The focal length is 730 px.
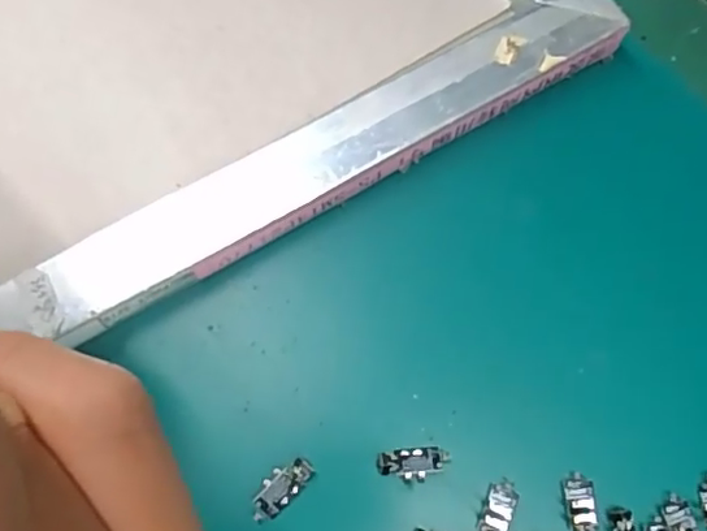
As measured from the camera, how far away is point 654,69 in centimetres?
33.3

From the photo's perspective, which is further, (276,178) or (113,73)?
(113,73)

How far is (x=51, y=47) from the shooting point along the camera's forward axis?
13.34 inches

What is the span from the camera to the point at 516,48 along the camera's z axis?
30.6 cm

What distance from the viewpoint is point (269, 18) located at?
1.090 feet

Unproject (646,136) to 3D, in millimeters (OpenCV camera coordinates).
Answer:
(133, -59, 326)

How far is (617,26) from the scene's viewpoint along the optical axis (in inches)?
12.22

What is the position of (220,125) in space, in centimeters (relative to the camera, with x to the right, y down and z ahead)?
(-5.7, -6.0, 31.7)

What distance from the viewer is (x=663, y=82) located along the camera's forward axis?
1.087 ft

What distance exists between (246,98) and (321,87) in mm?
33

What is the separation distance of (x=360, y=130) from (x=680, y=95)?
153 mm

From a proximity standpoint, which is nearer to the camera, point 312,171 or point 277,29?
point 312,171

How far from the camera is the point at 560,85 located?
32.6 centimetres

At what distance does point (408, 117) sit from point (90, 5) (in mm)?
164

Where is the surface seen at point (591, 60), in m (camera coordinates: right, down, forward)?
(0.104, -0.090, 0.316)

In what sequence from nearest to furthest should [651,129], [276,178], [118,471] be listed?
1. [118,471]
2. [276,178]
3. [651,129]

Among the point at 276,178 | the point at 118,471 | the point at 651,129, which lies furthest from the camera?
the point at 651,129

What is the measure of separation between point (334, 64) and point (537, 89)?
0.089 metres

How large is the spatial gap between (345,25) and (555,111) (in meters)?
0.103

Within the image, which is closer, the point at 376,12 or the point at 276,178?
the point at 276,178

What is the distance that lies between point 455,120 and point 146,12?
15.6 cm

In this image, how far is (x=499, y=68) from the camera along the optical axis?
304 millimetres

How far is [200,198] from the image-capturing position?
0.935 feet
